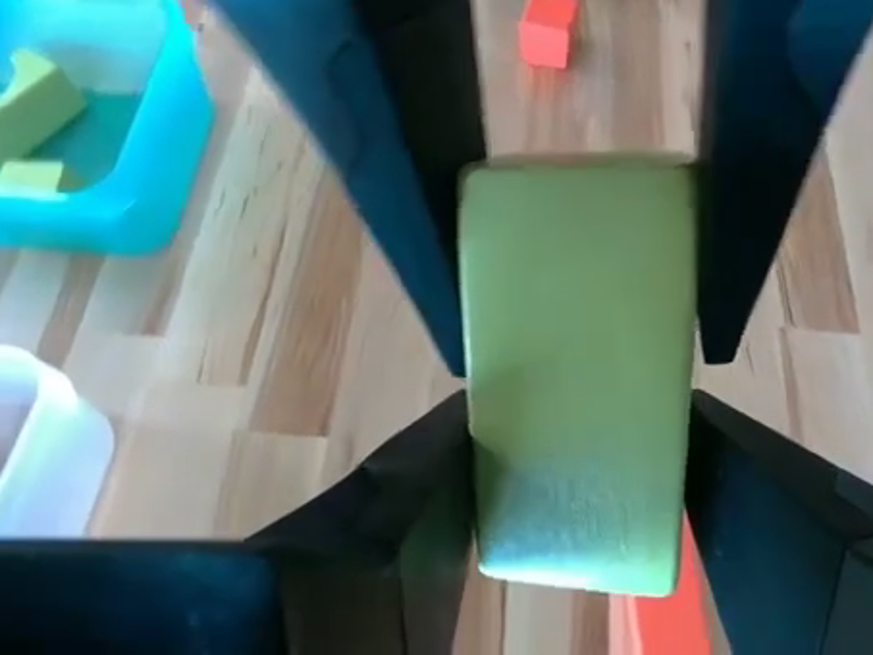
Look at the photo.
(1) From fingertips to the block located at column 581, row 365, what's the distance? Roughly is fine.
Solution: 3 centimetres
